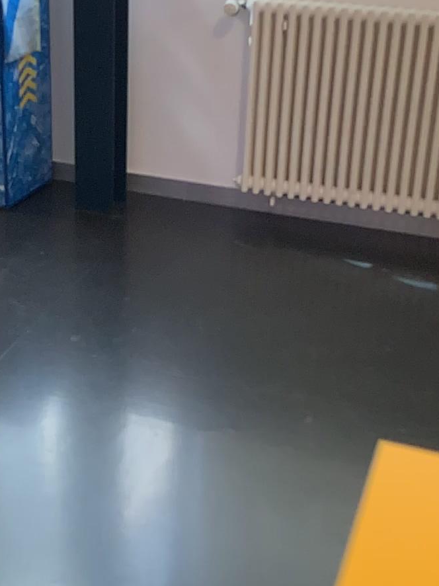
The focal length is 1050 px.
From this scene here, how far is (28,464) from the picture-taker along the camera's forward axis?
2.60 metres

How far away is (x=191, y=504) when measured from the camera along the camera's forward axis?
250cm

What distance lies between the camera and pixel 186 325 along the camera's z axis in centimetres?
328

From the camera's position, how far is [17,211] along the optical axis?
13.2ft

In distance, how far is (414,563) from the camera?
0.98m

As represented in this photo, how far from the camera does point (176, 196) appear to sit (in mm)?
4206

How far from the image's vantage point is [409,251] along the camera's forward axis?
12.6ft

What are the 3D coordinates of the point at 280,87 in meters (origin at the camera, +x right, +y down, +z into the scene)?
(0.23, -0.76, 3.87)

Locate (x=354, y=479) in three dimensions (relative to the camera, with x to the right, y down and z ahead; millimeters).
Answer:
(324, 445, 2595)

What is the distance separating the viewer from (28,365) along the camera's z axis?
302 cm

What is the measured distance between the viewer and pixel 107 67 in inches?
149
